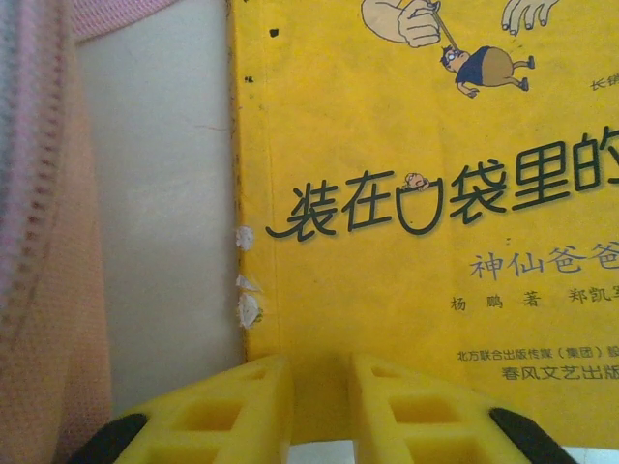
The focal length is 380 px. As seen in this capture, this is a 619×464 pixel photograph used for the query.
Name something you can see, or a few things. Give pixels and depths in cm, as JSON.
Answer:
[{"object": "cover", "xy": [435, 193], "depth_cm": 9.5}]

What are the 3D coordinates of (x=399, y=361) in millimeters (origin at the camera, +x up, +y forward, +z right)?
(-31, 92, 22)

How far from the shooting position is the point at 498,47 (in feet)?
0.327

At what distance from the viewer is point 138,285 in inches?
3.54

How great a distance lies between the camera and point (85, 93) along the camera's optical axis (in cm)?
8.9

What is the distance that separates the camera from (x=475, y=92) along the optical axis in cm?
9.8

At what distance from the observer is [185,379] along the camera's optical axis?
0.092m

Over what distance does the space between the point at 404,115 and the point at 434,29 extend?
26 millimetres

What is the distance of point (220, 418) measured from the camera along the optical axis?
0.071 m

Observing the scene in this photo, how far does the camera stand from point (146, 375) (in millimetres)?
89

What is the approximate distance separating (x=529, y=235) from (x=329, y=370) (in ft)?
0.195

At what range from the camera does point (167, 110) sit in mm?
96

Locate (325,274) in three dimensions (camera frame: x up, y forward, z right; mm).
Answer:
(-10, 94, 4)

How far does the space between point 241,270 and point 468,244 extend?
56 millimetres
